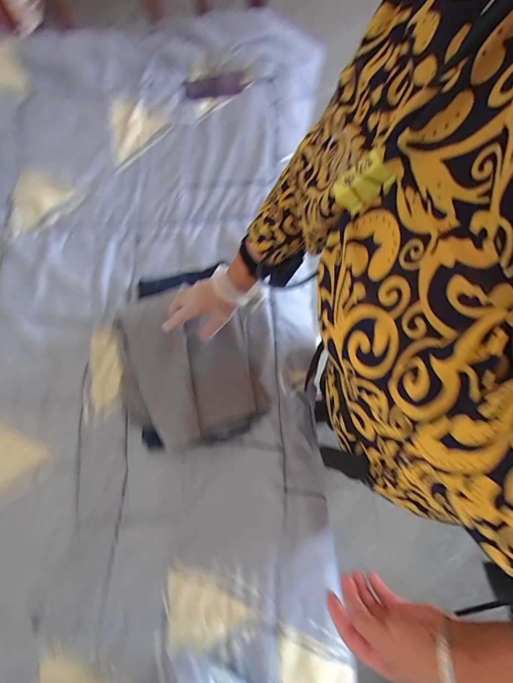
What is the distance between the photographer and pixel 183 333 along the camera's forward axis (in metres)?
0.648

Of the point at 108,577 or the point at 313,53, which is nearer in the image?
the point at 108,577

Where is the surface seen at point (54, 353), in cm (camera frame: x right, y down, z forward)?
(-43.0, 2.5, 74.0)

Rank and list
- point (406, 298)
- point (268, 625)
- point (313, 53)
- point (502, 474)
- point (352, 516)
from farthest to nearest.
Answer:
point (352, 516)
point (313, 53)
point (268, 625)
point (406, 298)
point (502, 474)

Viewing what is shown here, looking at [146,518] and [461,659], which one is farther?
[146,518]

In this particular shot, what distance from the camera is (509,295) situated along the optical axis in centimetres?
16.4

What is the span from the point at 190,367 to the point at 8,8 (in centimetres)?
188.5

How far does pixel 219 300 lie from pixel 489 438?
0.439 m

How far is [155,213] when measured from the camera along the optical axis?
81.9cm

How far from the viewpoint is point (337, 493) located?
1.243m

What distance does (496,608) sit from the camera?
97.9 centimetres

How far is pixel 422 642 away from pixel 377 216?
1.228ft

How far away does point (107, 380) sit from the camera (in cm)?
72.2

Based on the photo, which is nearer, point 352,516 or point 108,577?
point 108,577

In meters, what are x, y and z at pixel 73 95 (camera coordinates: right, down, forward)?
(-0.461, -0.622, 0.880)

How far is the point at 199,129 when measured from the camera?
0.864 metres

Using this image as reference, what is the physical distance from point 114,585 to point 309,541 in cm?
36.1

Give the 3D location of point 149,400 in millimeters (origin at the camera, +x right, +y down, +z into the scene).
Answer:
(-201, 112, 655)

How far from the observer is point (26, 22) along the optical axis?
58.39 inches

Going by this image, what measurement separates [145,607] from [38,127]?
1.056m

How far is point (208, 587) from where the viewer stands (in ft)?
2.051

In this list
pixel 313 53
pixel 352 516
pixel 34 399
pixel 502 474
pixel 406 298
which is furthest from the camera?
pixel 352 516

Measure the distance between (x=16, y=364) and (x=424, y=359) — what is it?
80.5 centimetres
